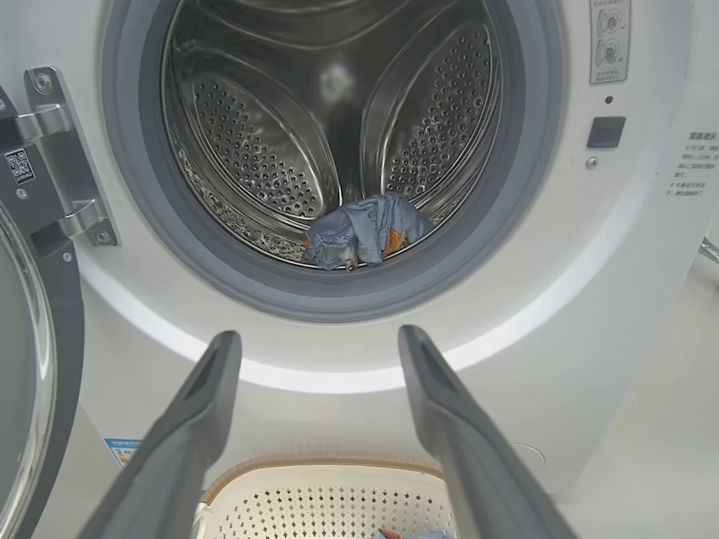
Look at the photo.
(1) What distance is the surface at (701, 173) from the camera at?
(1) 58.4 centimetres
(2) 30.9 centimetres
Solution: (2) 30.9 centimetres
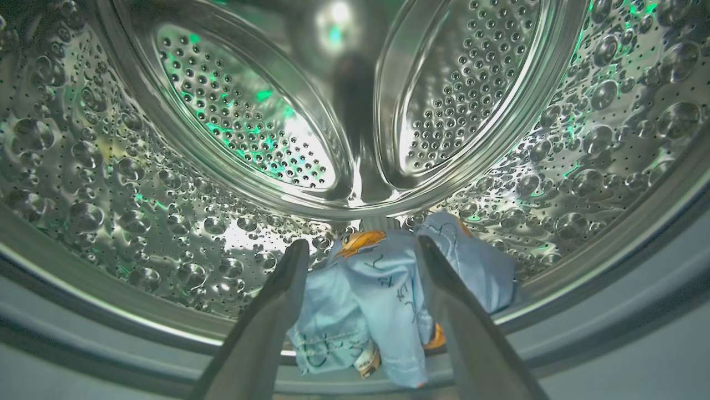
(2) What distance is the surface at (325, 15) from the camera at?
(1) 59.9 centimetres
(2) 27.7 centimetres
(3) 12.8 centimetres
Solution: (2) 27.7 centimetres
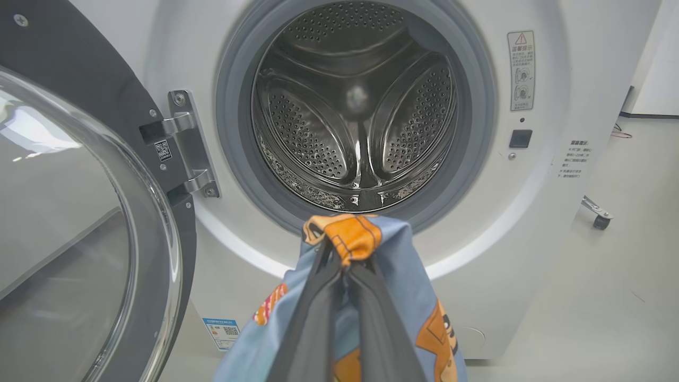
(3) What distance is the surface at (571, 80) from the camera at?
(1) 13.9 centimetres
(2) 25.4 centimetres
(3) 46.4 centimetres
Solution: (2) 25.4 centimetres
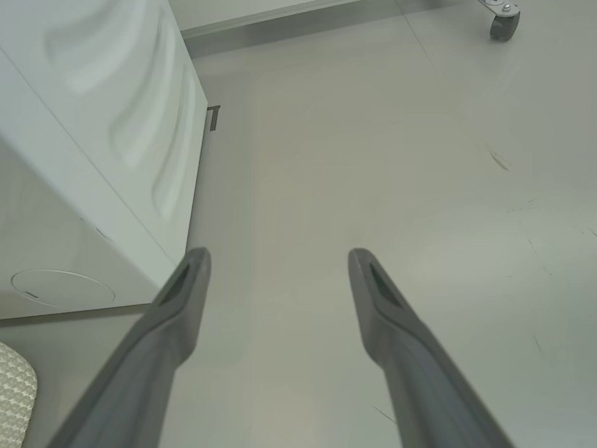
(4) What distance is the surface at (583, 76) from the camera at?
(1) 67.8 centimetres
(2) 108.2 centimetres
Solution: (1) 67.8 centimetres
